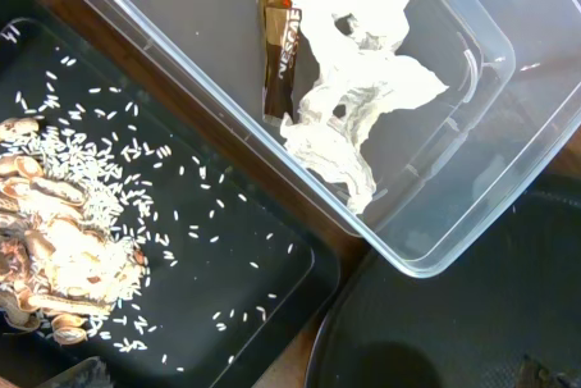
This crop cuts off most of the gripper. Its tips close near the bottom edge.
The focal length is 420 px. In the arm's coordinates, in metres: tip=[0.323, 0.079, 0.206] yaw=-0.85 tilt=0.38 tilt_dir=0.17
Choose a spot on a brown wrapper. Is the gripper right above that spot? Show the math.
Brown wrapper: pixel (280, 31)
Spot straight below the gripper: (256, 239)
Offset right in the image ~ 0.013 m
Offset up in the image ~ 0.133 m
Image right, in the arm's axes = (cos(yaw), sin(yaw)) = (cos(-0.85), sin(-0.85)) = (0.660, -0.751)
Image up, in the arm's axes = (-sin(yaw), cos(yaw)) = (0.751, 0.660)
Move = offset right * image right + offset up * image up = 0.013 * (0.660, -0.751) + 0.133 * (0.751, 0.660) = (0.108, 0.078) m
New position = tip + move = (0.323, 0.079) + (0.108, 0.078) = (0.431, 0.157) m
Distance to move = sqrt(0.108**2 + 0.078**2) = 0.133 m
Lined up (within 0.02 m)? 0.133 >= 0.02, so no
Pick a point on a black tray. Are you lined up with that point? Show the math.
Black tray: pixel (562, 293)
Spot straight below the gripper: (256, 239)
Offset right in the image ~ 0.270 m
Offset up in the image ~ -0.055 m
Image right, in the arm's axes = (cos(yaw), sin(yaw)) = (cos(-0.85), sin(-0.85)) = (0.660, -0.751)
Image up, in the arm's axes = (-sin(yaw), cos(yaw)) = (0.751, 0.660)
Move = offset right * image right + offset up * image up = 0.270 * (0.660, -0.751) + (-0.055) * (0.751, 0.660) = (0.137, -0.239) m
New position = tip + move = (0.323, 0.079) + (0.137, -0.239) = (0.460, -0.160) m
Distance to move = sqrt(0.137**2 + (-0.239)**2) = 0.275 m
Lined up (within 0.02 m)? 0.275 >= 0.02, so no
